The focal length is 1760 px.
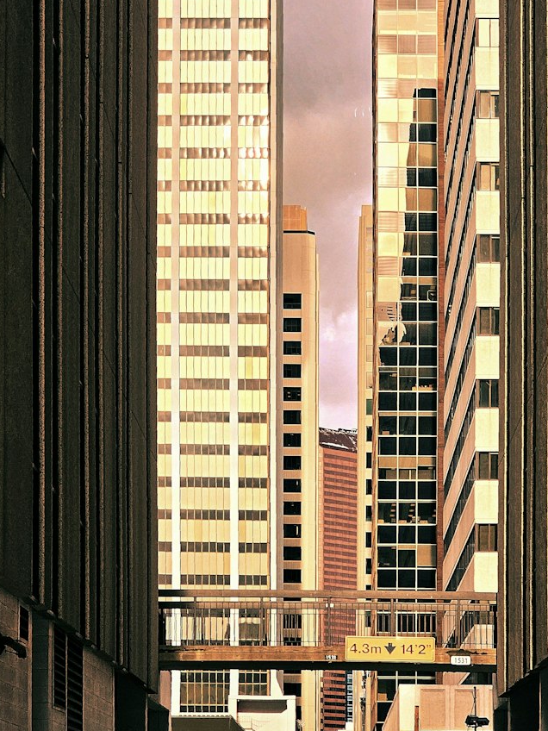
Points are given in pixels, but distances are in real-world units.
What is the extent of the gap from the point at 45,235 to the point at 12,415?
4.06 metres

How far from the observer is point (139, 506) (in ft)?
134

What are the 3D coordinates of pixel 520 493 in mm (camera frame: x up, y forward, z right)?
(-2934, 40260, 5659)

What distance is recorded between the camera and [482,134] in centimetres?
7747

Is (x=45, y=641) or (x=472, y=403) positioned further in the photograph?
(x=472, y=403)

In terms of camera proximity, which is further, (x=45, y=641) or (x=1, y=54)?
(x=45, y=641)

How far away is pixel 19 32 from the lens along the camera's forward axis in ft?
80.4

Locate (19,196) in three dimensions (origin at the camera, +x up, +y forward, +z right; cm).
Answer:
(236, 2457, -354)

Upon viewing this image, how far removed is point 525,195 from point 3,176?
18.4 m

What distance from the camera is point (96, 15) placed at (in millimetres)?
33462

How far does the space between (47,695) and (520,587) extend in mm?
15626

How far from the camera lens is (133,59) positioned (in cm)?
4089

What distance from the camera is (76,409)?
30.6 meters

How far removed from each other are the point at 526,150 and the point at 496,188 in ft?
132

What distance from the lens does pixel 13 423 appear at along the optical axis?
23815mm

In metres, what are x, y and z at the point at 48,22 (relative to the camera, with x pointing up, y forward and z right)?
(5.36, 27.55, -3.52)

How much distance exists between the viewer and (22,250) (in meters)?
24.9

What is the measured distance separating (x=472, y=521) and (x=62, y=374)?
52.9 meters

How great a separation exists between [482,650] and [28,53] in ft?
97.3

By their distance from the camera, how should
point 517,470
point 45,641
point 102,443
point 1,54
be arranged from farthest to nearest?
point 517,470 → point 102,443 → point 45,641 → point 1,54

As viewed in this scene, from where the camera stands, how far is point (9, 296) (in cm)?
2364

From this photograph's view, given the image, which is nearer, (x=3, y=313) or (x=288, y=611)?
(x=3, y=313)

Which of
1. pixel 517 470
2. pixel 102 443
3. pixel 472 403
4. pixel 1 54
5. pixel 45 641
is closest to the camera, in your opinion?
pixel 1 54
